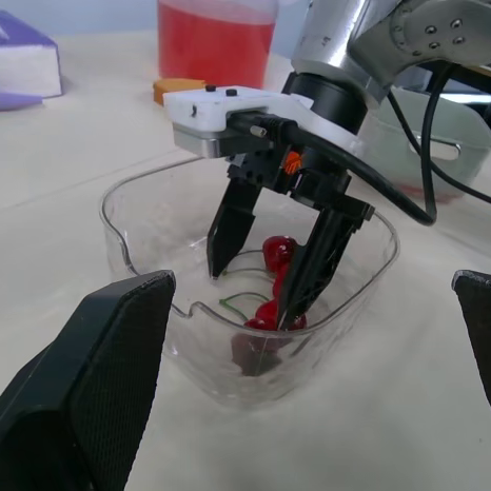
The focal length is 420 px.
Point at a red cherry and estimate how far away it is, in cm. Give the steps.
Location: (278, 248)
Endpoints: (271, 271), (283, 236)
Span in pixels = √((283 - 271)² + (271 - 236)²) = 37 px
True span ≈ 2.7 cm
Depth = focal length × true span / span in pixels = 420 × 2.7 / 37 = 30.6 cm
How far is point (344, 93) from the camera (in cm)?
22.5
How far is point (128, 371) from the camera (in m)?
0.072
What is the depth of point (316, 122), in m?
0.213
